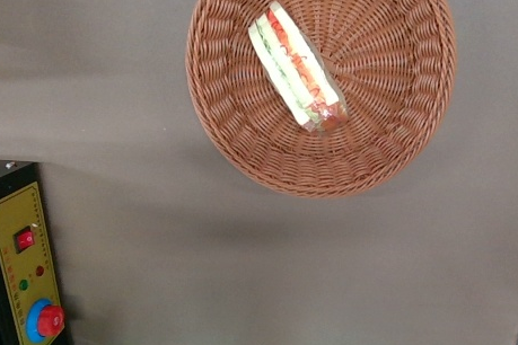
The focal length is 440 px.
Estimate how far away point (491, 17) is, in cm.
50.7
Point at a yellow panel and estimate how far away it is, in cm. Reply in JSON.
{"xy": [17, 271], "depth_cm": 53.7}
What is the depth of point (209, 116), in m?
0.500
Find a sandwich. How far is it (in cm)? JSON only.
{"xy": [297, 69], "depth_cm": 43.6}
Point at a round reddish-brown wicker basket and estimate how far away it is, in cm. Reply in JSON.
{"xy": [389, 113], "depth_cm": 53.8}
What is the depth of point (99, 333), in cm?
68.1
